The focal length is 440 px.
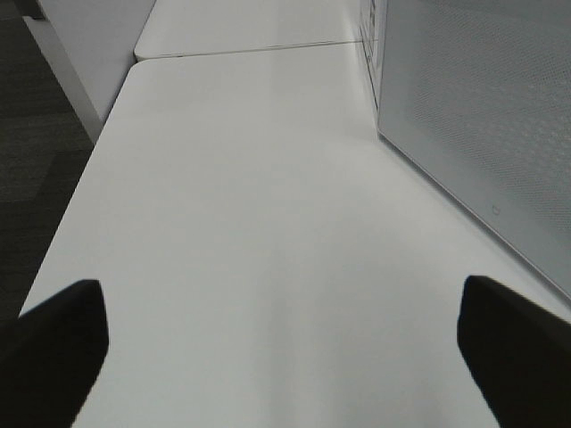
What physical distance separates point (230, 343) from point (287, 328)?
50 millimetres

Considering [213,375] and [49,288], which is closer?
[213,375]

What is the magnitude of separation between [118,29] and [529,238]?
2.048 feet

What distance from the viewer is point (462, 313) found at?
4.74 inches

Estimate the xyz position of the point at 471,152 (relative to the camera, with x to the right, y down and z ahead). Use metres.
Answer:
(0.167, -0.037, 0.394)

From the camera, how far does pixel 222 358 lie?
367 millimetres

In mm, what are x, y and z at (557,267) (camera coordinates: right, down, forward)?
(223, 60, 363)

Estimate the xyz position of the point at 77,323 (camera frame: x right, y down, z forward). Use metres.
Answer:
(-0.048, 0.030, 0.104)

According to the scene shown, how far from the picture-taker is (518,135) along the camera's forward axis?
338 millimetres

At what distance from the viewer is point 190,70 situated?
0.68 metres

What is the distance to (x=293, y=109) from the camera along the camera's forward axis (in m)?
0.59

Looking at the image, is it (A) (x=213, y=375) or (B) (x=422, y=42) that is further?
(B) (x=422, y=42)

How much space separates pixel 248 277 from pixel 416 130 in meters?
0.23

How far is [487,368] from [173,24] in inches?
31.35

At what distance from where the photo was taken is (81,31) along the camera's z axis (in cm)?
57.0

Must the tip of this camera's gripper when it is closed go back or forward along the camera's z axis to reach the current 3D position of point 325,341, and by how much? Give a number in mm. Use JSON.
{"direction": "forward", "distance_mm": 247}

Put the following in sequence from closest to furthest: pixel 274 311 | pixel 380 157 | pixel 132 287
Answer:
pixel 274 311 < pixel 132 287 < pixel 380 157

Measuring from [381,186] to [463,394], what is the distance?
0.22 meters

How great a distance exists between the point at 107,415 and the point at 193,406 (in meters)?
0.07

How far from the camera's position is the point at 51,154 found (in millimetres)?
1729

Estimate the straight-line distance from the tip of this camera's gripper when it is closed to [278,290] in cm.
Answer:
29.0

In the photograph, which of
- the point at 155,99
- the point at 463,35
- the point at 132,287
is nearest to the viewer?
the point at 463,35

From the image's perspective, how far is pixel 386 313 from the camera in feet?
1.25

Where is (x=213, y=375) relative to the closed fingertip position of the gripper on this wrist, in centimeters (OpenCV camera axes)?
(-5.6, 11.5, 23.7)

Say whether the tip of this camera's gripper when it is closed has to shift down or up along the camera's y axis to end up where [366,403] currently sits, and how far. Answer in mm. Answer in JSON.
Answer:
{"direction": "down", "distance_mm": 125}

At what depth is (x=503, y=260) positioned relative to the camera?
40.4 cm

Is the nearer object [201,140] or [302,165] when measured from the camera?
[302,165]
